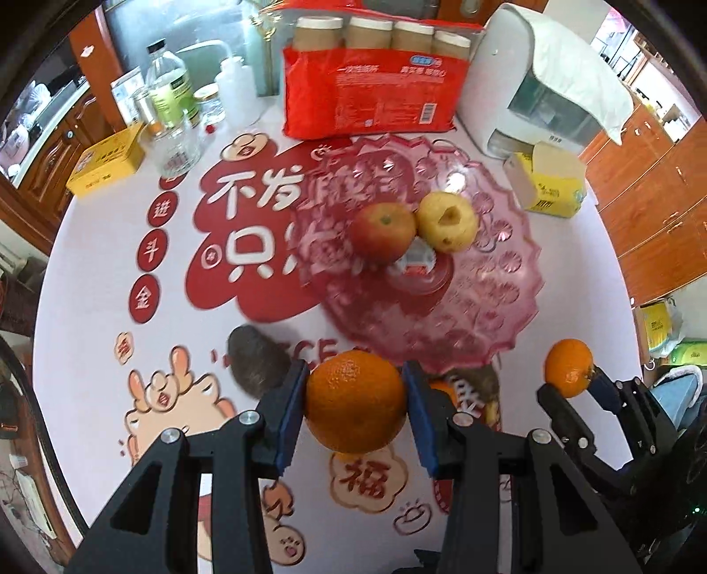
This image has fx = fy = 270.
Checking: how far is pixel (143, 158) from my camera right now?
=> About 13.1 in.
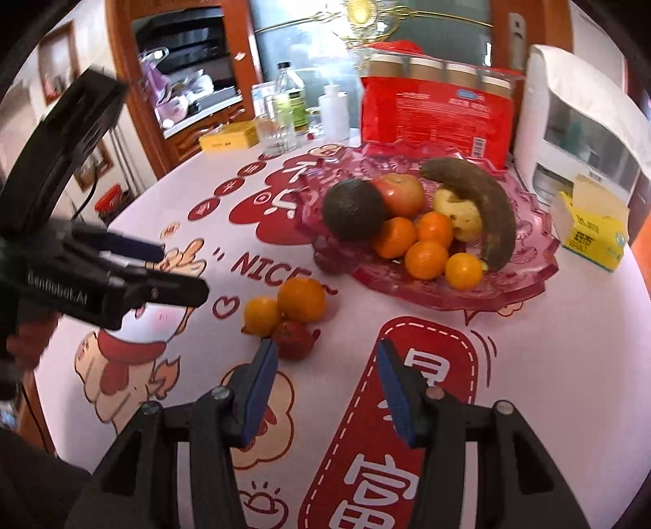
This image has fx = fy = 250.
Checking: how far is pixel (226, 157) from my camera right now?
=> About 20.0 in.
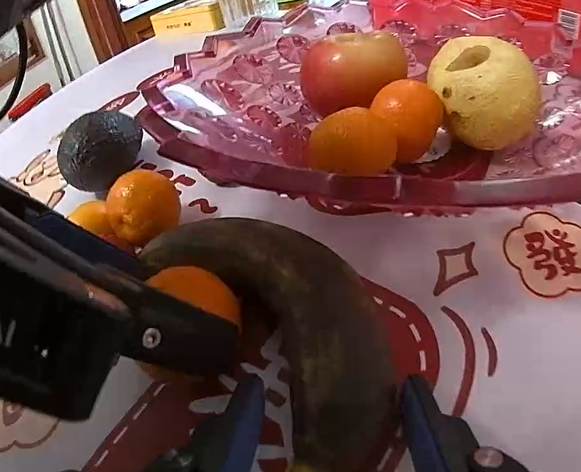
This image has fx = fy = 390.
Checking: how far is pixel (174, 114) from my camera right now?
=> About 6.5 in.
